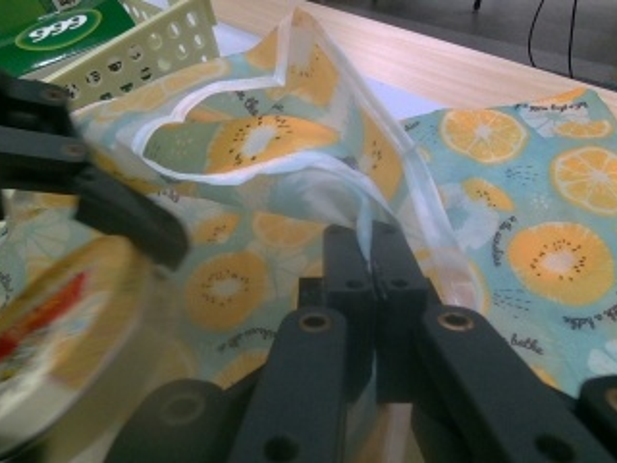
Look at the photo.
Question: How far away does the surface at [583, 22] sit from the point where this was shot?
a: 1391 mm
b: 831 mm
Answer: a: 1391 mm

Question: How long would a straight line from the surface at [176, 249] to the surface at [583, 22] be?
a: 964 mm
b: 1747 mm
Answer: b: 1747 mm

Question: how far between the citrus-print fabric tote bag near [531, 193] and the surface at [107, 197]
a: 212 mm
b: 140 mm
Answer: a: 212 mm

